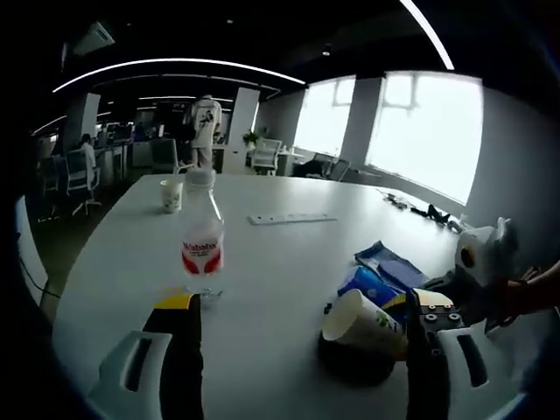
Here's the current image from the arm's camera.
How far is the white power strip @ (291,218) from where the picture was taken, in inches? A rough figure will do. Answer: 22 in
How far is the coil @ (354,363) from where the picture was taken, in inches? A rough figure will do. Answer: 6 in
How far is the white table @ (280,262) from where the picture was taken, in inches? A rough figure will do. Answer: 13 in
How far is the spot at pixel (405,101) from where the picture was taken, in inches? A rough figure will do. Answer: 82 in
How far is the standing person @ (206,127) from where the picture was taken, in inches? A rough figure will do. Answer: 79 in
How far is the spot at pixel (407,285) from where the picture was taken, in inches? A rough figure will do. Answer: 12 in
